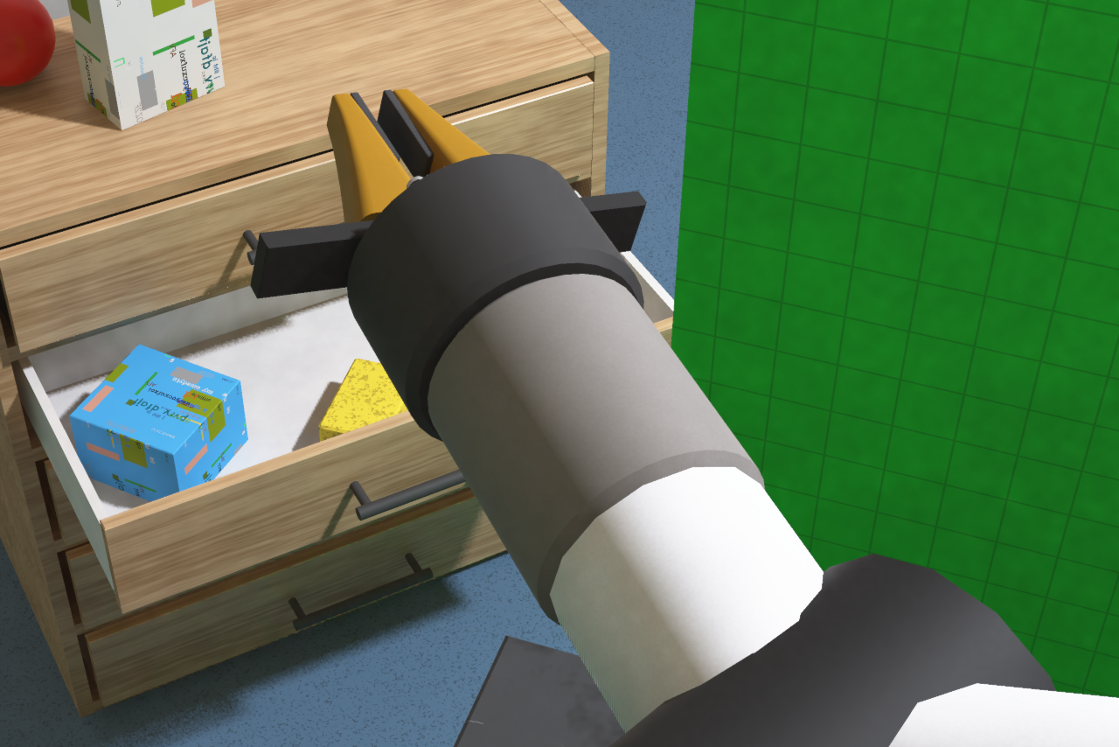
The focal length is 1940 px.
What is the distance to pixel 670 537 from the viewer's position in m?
0.40

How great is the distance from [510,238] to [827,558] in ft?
2.30

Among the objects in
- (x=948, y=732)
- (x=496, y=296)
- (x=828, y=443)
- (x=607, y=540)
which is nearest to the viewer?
(x=948, y=732)

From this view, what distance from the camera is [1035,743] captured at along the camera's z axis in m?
0.35

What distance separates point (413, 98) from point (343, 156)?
1.27 inches

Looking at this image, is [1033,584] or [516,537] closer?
[516,537]

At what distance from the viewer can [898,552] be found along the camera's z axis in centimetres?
109.9

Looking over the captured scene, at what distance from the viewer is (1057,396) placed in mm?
988

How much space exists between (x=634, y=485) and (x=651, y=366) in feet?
0.12

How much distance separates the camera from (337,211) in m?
1.59

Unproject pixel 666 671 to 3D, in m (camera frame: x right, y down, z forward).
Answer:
(0.022, 0.060, 0.391)

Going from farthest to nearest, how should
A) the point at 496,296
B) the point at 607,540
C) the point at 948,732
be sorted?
the point at 496,296, the point at 607,540, the point at 948,732

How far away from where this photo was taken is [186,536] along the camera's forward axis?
1.45 metres

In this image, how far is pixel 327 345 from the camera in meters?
1.69

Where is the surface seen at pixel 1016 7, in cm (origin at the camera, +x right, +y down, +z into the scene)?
(20.2, -16.2, 85.4)

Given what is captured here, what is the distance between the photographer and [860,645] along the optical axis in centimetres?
37.7

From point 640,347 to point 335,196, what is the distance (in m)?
1.16

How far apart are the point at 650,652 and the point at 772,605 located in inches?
1.05

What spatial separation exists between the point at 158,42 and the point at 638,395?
1.18m

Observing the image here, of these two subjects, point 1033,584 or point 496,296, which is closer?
point 496,296

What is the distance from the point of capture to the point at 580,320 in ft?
1.45

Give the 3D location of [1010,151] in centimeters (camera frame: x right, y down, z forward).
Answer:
(21.0, -10.3, 90.3)
